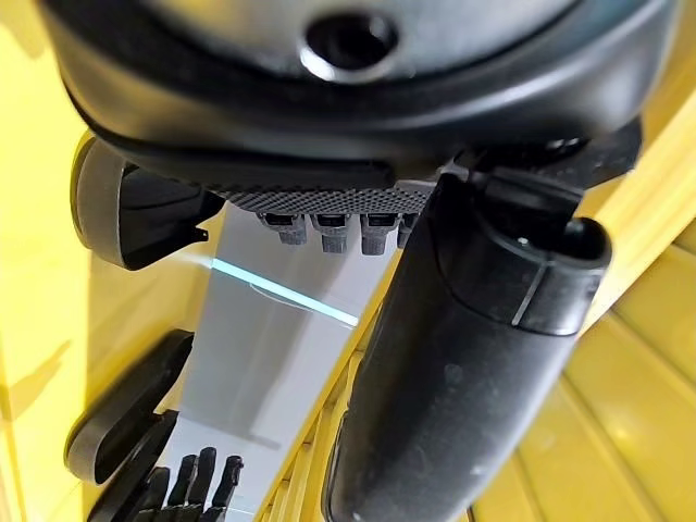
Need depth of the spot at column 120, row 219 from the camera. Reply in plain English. Along the camera's viewing axis, the spot at column 120, row 219 is 30.3 cm out.
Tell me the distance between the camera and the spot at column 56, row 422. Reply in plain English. The spot at column 56, row 422 appears at a camera distance of 38.4 cm.
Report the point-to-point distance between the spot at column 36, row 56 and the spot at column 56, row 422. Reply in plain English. The spot at column 36, row 56 and the spot at column 56, row 422 are 39.5 cm apart.
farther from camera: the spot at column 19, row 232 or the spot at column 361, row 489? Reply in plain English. Depth comparison of the spot at column 19, row 232 and the spot at column 361, row 489: the farther is the spot at column 19, row 232.
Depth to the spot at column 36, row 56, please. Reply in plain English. The spot at column 36, row 56 appears at a camera distance of 20.3 cm.
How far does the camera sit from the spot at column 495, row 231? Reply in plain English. The spot at column 495, row 231 lies at roughly 5.5 cm from the camera.
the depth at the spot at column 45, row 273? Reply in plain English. In camera coordinates, the spot at column 45, row 273 has a depth of 28.3 cm.
